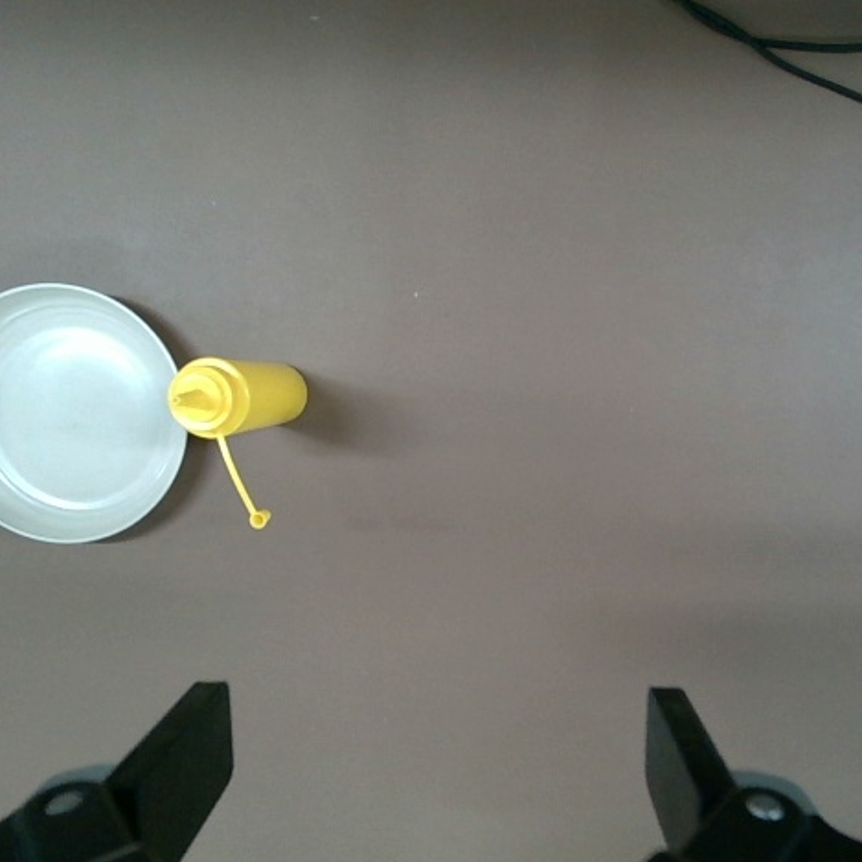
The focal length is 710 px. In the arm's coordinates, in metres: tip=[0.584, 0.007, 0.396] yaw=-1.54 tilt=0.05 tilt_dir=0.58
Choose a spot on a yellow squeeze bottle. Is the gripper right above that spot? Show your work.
Yellow squeeze bottle: at (219, 396)
Going straight down, the gripper lands at: (487, 484)
Offset right in the picture ≈ -0.150 m
Offset up in the picture ≈ 0.072 m
Picture right, in the arm's axes = (cos(yaw), sin(yaw)) = (cos(-1.54), sin(-1.54)) = (0.031, -1.000)
Picture up, in the arm's axes = (-sin(yaw), cos(yaw)) = (1.000, 0.031)
Move = offset right × picture right + offset up × picture up = -0.150 × (0.031, -1.000) + 0.072 × (1.000, 0.031) = (0.067, 0.152) m
New position = tip + move = (0.584, 0.007) + (0.067, 0.152) = (0.651, 0.159) m
Length of the move = √(0.067² + 0.152²) = 0.166 m
Lined up (within 0.02 m)? 0.166 ≥ 0.02, so no
